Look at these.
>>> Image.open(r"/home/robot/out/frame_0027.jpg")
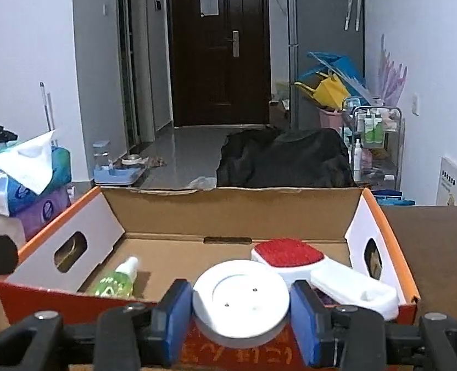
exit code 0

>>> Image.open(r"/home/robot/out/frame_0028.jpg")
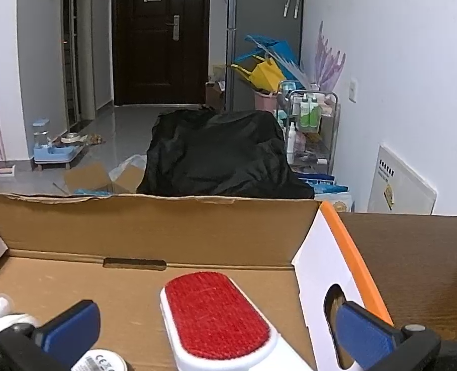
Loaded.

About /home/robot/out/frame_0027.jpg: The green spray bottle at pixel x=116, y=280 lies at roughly 1.2 ft from the camera.
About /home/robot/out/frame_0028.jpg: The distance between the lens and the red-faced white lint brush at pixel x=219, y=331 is 0.6 ft.
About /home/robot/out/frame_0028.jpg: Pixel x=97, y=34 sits 12.5 ft from the camera.
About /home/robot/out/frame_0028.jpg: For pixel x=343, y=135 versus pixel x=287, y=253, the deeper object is pixel x=343, y=135.
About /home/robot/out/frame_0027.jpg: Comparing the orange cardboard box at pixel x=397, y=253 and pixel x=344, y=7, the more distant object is pixel x=344, y=7.
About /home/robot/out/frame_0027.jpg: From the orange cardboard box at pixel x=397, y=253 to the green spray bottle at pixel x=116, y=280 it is 0.8 ft.
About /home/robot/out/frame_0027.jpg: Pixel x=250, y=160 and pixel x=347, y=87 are 4.1 ft apart.
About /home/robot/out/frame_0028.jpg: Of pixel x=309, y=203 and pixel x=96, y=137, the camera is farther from pixel x=96, y=137.
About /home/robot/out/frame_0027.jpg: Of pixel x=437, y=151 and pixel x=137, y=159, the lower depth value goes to pixel x=437, y=151.
